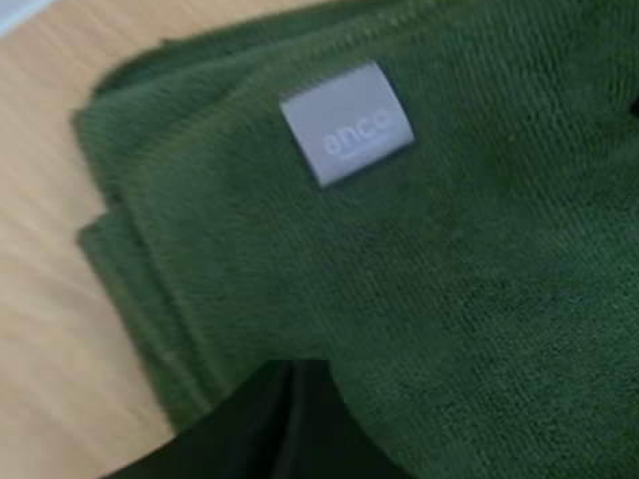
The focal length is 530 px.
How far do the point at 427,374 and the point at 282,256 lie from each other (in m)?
0.054

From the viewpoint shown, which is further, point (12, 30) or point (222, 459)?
point (12, 30)

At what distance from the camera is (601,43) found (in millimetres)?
152

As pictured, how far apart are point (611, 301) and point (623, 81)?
6.7cm

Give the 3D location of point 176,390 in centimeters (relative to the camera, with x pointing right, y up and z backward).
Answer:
(-4.0, -4.2, -14.9)

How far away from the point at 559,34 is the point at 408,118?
0.051m

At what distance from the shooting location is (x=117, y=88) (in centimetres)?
16.5

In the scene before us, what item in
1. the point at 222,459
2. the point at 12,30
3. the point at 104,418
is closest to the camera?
the point at 222,459

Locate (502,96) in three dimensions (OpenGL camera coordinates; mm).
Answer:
(55, 43, -156)

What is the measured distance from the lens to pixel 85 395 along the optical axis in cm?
14.1

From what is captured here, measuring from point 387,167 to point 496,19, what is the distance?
2.16 inches

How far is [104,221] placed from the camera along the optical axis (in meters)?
0.156

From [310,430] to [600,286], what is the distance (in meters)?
0.113

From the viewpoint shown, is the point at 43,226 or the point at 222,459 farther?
the point at 43,226

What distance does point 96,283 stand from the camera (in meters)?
0.151

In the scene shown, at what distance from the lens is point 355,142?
0.153 m

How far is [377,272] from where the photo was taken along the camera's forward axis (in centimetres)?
15.2

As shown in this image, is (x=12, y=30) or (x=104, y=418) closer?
(x=104, y=418)

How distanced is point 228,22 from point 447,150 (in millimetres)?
83

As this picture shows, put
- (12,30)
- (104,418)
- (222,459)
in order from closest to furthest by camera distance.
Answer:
(222,459) < (104,418) < (12,30)

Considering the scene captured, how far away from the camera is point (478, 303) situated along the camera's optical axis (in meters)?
0.152

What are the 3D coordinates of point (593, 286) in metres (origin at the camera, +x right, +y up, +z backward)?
(0.084, -0.014, -0.156)

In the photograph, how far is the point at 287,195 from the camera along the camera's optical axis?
0.156 metres
